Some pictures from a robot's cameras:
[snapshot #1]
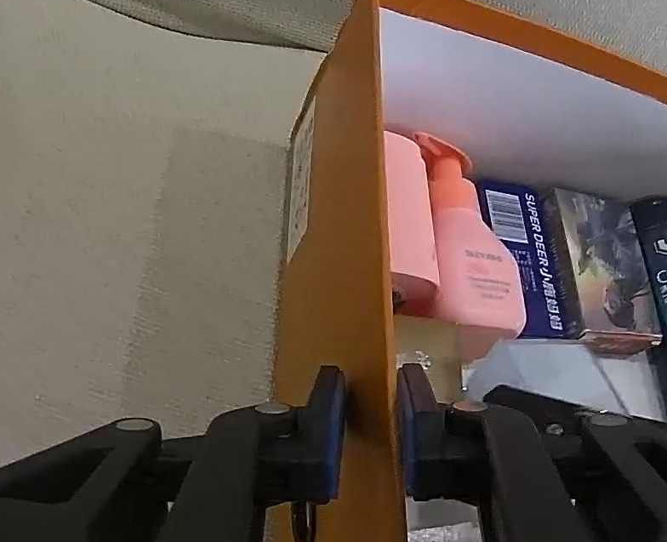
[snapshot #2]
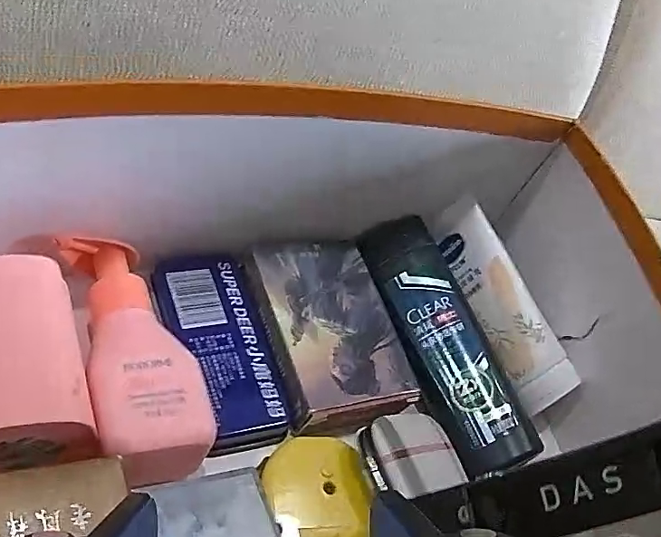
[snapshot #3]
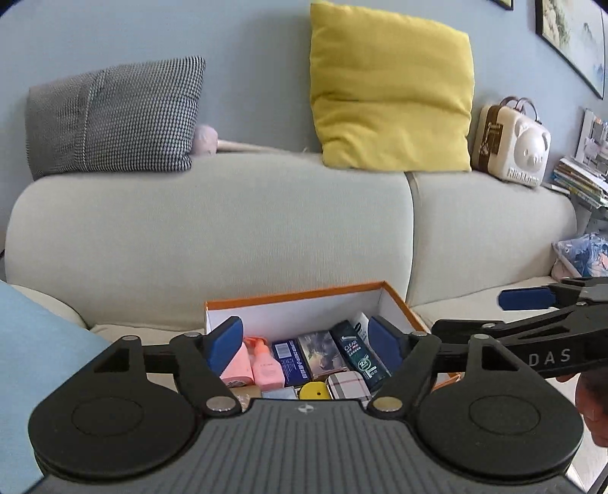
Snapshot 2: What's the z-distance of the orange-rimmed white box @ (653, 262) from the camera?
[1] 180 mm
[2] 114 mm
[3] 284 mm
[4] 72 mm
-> [3] 284 mm
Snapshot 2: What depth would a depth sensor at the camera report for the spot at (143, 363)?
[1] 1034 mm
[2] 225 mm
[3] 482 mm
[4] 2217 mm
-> [2] 225 mm
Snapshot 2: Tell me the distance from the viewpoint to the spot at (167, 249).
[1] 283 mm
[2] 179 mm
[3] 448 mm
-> [1] 283 mm
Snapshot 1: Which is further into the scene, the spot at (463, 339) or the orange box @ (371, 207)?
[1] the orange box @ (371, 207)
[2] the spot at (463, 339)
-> [2] the spot at (463, 339)
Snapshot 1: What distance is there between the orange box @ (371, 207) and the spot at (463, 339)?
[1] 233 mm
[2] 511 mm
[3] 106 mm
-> [3] 106 mm
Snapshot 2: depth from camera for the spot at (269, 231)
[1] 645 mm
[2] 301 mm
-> [2] 301 mm
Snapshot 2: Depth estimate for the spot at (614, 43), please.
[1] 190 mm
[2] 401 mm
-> [2] 401 mm
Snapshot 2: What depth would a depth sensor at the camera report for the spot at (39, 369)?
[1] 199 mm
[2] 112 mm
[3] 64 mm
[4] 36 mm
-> [1] 199 mm
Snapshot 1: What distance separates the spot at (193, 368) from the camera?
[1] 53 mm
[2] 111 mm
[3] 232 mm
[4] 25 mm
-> [3] 232 mm
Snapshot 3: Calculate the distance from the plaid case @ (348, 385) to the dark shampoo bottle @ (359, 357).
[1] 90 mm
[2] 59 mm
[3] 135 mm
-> [2] 59 mm
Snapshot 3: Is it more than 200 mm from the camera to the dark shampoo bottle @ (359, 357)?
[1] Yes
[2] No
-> [1] Yes
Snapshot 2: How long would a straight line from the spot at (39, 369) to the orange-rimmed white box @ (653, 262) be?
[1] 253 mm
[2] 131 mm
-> [1] 253 mm
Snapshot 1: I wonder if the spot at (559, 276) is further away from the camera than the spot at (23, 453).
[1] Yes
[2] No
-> [1] Yes
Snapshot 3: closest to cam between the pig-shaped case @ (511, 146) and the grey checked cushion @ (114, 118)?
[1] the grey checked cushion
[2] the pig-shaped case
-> [1] the grey checked cushion
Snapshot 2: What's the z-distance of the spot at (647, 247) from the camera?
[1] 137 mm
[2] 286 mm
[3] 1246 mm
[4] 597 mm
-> [2] 286 mm
